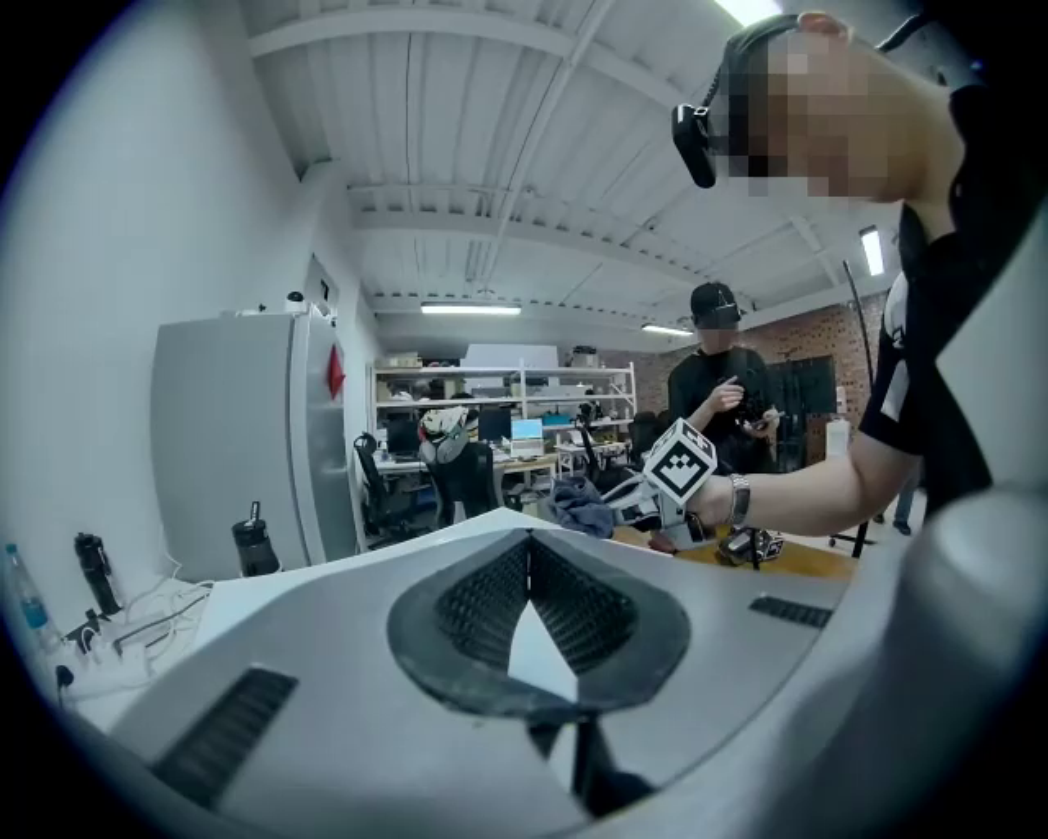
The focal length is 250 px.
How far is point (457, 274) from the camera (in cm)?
268.3
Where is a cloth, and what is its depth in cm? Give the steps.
Location: (578, 505)
Edge pixels: (551, 494), (612, 513)
Span in pixels = √((612 − 551)² + (513 − 494)²) = 64 px
True span ≈ 9.2 cm
Distance = focal length × true span / span in pixels = 250 × 9.2 / 64 = 35.9 cm
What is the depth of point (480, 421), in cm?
287.3
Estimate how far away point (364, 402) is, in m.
2.626
